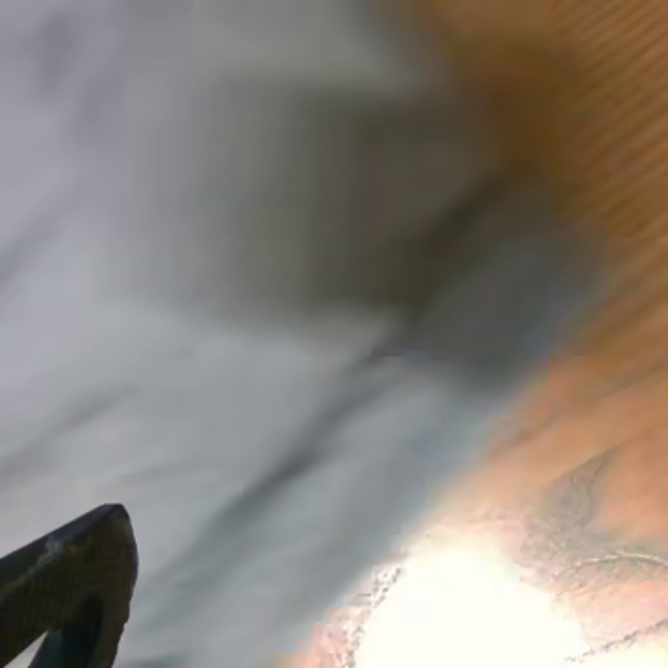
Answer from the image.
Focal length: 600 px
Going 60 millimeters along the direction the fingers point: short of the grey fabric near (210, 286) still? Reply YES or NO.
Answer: YES
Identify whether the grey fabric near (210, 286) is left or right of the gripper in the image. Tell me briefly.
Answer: Left, as far as I can tell.
